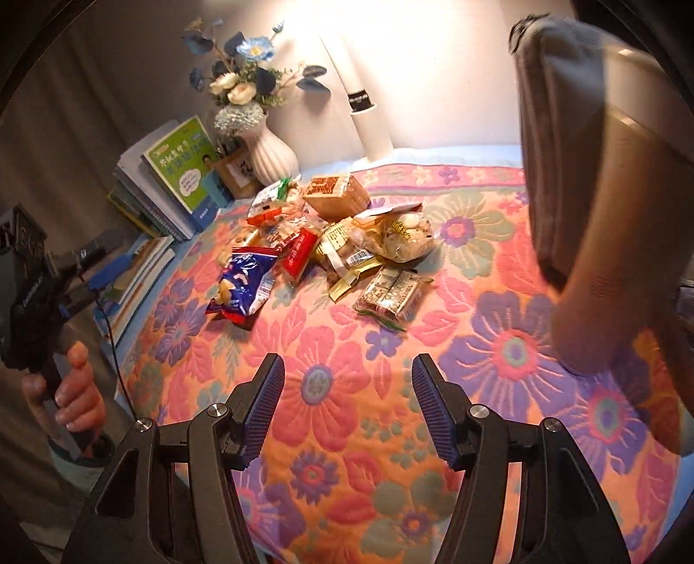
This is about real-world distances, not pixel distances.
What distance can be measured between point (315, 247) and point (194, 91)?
57.5cm

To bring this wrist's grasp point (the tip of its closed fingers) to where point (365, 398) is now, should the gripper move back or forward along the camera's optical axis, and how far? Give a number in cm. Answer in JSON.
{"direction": "forward", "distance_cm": 6.5}

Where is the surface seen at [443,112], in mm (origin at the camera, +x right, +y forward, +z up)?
(170, 363, 306)

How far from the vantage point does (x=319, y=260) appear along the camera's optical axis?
0.29 metres

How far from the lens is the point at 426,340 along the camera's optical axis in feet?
0.68

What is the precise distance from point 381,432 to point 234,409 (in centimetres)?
13.4

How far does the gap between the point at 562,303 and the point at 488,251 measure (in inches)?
3.98

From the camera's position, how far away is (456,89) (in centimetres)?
31.9

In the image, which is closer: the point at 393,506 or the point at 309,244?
the point at 393,506

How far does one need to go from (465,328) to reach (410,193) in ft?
0.68

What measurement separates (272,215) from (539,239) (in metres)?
0.32

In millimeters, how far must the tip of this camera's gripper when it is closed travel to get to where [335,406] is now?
91

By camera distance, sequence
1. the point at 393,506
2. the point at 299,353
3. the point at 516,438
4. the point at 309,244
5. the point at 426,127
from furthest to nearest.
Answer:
1. the point at 426,127
2. the point at 309,244
3. the point at 299,353
4. the point at 393,506
5. the point at 516,438

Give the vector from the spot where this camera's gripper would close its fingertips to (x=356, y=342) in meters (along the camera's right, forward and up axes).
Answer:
(0.009, 0.101, -0.010)

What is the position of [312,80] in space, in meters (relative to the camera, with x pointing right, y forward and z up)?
(-0.059, 0.378, 0.388)

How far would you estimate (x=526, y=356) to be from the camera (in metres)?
0.16

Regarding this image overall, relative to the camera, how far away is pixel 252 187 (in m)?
0.58

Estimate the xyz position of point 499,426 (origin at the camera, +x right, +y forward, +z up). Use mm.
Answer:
(47, 63, -41)

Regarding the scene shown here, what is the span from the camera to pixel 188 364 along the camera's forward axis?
0.29 meters

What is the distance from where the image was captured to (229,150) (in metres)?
0.52

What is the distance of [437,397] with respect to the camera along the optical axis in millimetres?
84

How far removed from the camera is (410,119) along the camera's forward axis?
397mm

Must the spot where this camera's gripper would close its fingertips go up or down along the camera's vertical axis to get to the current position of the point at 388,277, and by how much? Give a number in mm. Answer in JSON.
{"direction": "up", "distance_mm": 48}

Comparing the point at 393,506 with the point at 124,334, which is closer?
the point at 393,506

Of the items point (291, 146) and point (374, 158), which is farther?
point (291, 146)

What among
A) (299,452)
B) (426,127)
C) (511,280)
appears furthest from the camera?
(426,127)

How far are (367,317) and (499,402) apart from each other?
13.8cm
